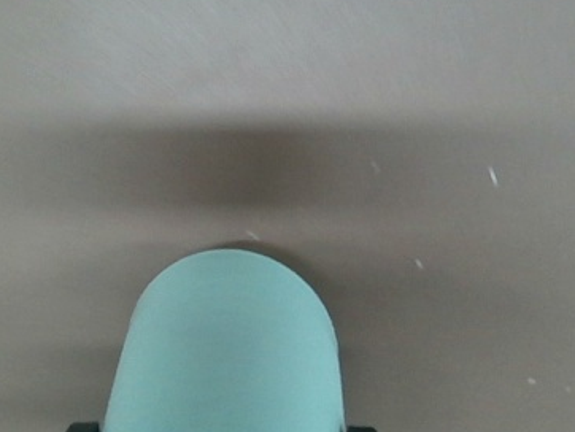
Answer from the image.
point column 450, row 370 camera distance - 23.2 centimetres
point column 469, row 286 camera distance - 22.4 centimetres
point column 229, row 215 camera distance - 21.5 centimetres
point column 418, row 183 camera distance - 21.5 centimetres
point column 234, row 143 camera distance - 21.0 centimetres
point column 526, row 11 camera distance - 20.4 centimetres
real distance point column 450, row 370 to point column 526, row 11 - 12.9 centimetres
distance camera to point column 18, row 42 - 20.0 centimetres
